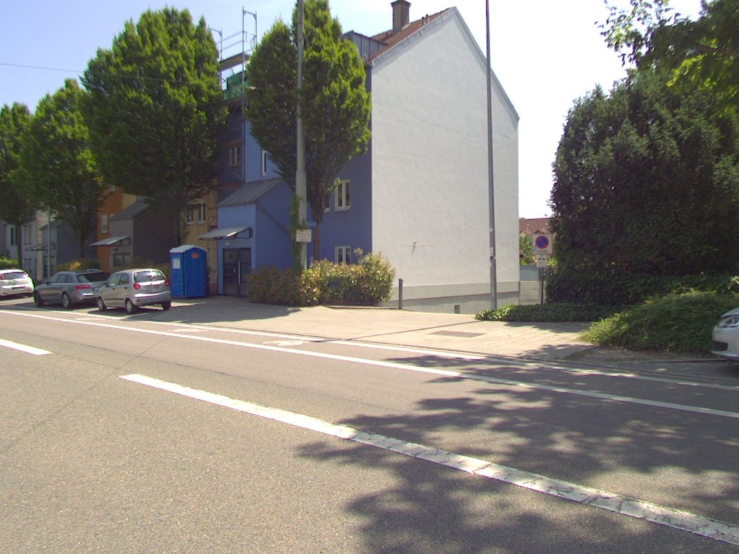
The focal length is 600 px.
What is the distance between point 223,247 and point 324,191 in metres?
6.61

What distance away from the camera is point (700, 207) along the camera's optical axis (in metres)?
14.0

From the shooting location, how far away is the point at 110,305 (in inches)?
865

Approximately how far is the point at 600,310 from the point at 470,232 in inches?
556

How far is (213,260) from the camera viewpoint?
31777 mm

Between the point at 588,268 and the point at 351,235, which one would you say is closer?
the point at 588,268

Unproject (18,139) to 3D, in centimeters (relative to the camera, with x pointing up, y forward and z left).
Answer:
(949, 4252, 2478)

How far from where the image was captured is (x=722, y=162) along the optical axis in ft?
48.9

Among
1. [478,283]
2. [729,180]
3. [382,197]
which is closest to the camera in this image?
[729,180]

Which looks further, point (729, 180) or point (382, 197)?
point (382, 197)

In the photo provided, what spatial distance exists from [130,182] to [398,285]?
1332 centimetres

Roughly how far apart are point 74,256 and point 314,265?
84.6 feet

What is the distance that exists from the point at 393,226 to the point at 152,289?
31.5 feet

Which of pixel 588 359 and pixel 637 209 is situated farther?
pixel 637 209

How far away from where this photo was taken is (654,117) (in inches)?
572

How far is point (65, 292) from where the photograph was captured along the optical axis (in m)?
24.3

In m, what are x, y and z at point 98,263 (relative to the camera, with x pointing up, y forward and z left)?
(0.80, 34.93, 15.66)

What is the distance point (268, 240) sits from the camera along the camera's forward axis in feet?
83.0

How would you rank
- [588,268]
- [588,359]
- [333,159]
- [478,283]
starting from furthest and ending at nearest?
[478,283] > [333,159] > [588,268] > [588,359]

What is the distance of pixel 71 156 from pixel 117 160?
461 inches

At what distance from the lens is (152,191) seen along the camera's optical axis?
28685 millimetres

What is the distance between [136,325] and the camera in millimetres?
17513

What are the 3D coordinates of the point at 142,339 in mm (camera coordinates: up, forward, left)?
(-1262, 12643, 4735)
